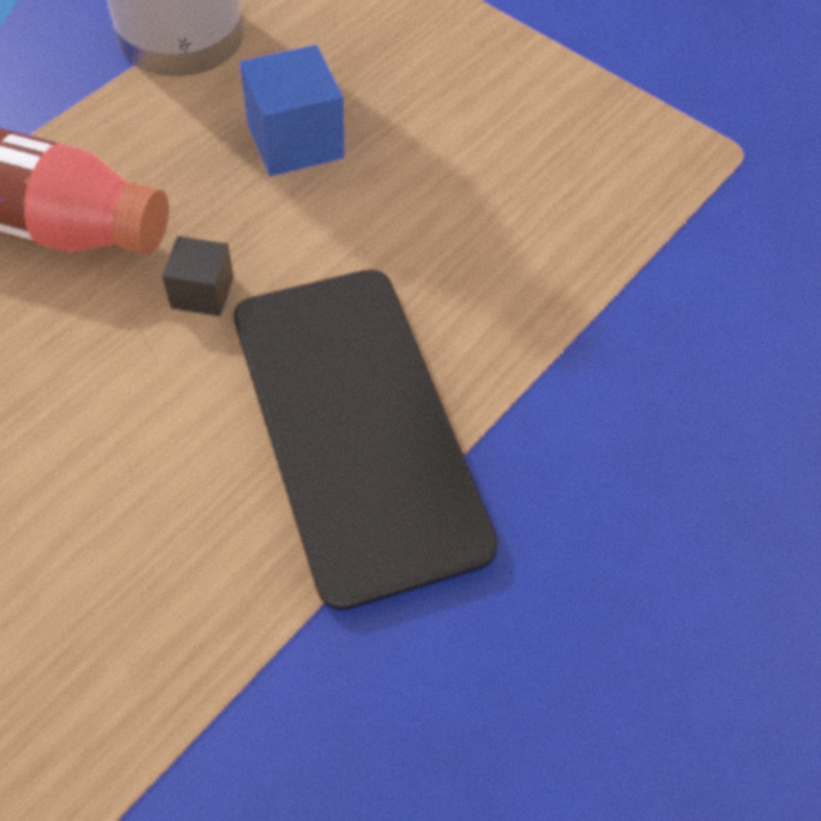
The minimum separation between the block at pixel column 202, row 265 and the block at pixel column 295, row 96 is 6.5 cm.
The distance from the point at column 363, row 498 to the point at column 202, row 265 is 12.9 cm.
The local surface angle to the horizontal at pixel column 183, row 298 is 90 degrees.
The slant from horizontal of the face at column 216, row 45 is 89 degrees.
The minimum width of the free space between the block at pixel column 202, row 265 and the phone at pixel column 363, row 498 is 0.7 cm.
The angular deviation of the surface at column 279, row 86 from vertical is 90 degrees.
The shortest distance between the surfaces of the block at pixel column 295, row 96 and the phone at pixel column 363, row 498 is 7.6 cm.
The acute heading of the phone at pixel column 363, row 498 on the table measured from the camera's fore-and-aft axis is 23 degrees.
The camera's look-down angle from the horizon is 59 degrees.
